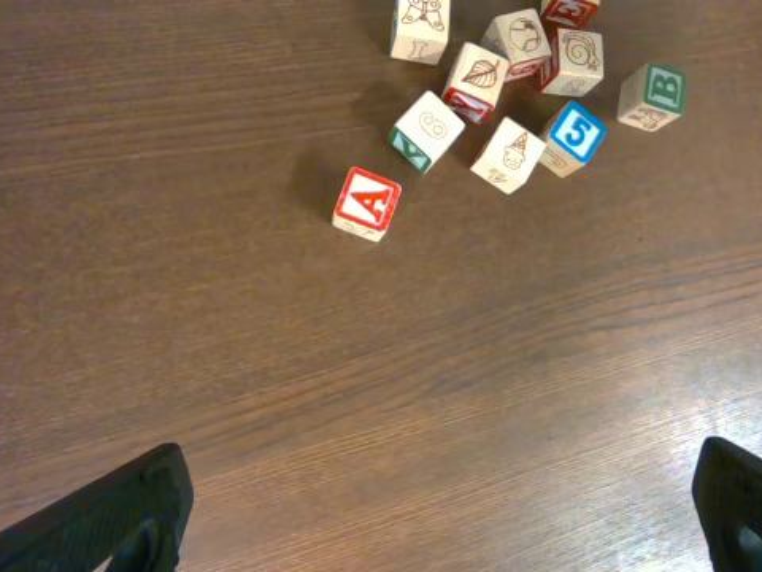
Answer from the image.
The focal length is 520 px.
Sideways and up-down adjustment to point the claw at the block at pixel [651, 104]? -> 5.2 inches to the right / 1.3 inches up
